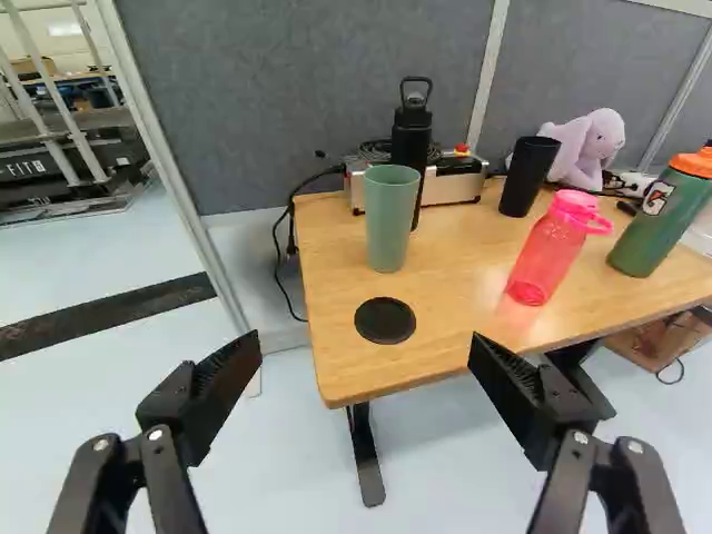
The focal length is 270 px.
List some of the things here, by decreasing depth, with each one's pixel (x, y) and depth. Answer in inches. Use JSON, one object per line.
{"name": "purple plush toy", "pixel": [590, 142], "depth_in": 26.6}
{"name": "black cup", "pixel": [534, 156], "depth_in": 22.0}
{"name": "black water bottle", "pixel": [412, 128], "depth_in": 18.6}
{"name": "black round coaster", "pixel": [387, 320], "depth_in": 15.7}
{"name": "green cup", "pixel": [391, 191], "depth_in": 14.9}
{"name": "pink water bottle", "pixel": [555, 240], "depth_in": 14.0}

